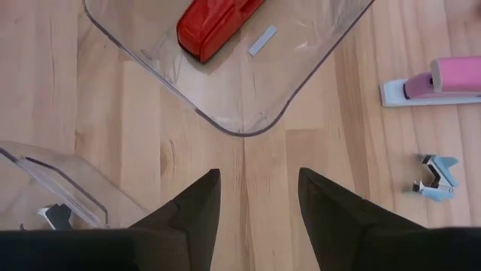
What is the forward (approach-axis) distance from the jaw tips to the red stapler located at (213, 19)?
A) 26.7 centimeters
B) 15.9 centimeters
B
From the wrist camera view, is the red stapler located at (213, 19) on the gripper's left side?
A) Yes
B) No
A
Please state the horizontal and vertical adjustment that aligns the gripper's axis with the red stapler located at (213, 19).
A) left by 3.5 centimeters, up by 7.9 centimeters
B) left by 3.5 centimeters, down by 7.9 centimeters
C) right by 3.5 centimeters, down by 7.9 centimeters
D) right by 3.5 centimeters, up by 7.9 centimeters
A
